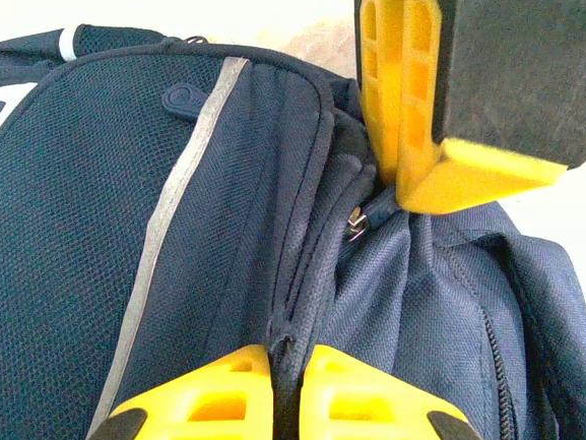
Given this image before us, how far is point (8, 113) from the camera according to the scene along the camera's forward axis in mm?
196

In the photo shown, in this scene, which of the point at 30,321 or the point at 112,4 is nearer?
the point at 30,321

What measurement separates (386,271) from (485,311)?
0.04 meters

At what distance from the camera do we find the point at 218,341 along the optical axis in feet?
0.39

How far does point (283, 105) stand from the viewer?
0.471ft

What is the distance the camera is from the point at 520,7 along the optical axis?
0.07 m

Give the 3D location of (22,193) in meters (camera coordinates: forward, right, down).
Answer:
(0.166, -0.115, -0.011)

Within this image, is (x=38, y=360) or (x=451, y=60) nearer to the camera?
(x=451, y=60)

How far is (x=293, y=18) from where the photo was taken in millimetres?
325

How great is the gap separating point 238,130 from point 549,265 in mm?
120

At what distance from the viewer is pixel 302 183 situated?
115mm

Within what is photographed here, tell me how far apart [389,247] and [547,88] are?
0.06m

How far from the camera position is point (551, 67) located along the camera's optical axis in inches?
3.08

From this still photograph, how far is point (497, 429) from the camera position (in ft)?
0.39

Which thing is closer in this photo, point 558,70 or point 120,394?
point 558,70

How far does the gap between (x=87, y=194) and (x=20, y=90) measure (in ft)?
0.33

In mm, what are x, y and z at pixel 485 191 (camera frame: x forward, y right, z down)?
(98, 47, -7)

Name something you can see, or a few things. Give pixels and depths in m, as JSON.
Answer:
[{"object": "metal zipper slider", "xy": [355, 221], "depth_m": 0.117}]
